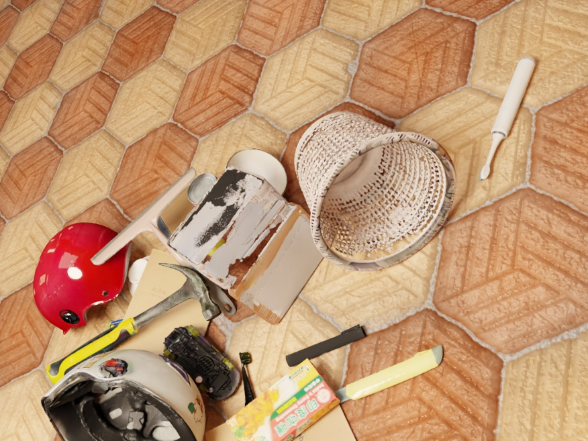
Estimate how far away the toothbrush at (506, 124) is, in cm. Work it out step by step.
Edges: (529, 57), (481, 180)
True size across the line of sight ≈ 20.6 cm
Size in the image = √((529 - 481)² + (180 - 57)²) = 132 px
Focal length ≈ 620 px
Depth = focal length × true size / size in the image = 620 × 20.6 / 132 = 96.8 cm
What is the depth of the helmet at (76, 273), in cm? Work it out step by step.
Edges: (37, 307), (116, 232)
True size across the line of sight ≈ 21.2 cm
Size in the image = √((116 - 37)² + (307 - 232)²) = 109 px
Depth = focal length × true size / size in the image = 620 × 21.2 / 109 = 120.6 cm
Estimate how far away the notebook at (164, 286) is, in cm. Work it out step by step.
Edges: (159, 249), (159, 353)
True size across the line of sight ≈ 18.6 cm
Size in the image = 353 - 249 = 104 px
Depth = focal length × true size / size in the image = 620 × 18.6 / 104 = 110.9 cm
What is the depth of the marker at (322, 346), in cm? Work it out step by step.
Edges: (287, 363), (364, 329)
True size across the line of sight ≈ 13.0 cm
Size in the image = √((364 - 287)² + (363 - 329)²) = 84 px
Depth = focal length × true size / size in the image = 620 × 13.0 / 84 = 96.0 cm
